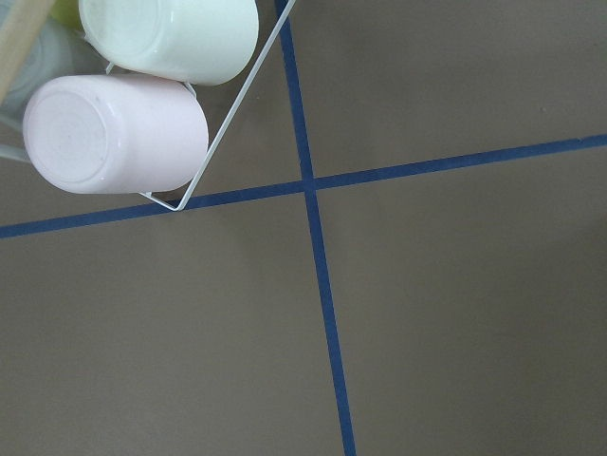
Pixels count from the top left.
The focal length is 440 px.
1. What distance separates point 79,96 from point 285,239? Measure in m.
Just about 0.204 meters.
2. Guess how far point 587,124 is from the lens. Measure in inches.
14.8 inches.
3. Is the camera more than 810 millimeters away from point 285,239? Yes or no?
No.
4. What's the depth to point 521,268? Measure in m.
0.379 meters.
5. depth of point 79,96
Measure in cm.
Close to 21.0 centimeters.
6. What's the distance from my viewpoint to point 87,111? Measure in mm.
The depth is 211 millimeters.
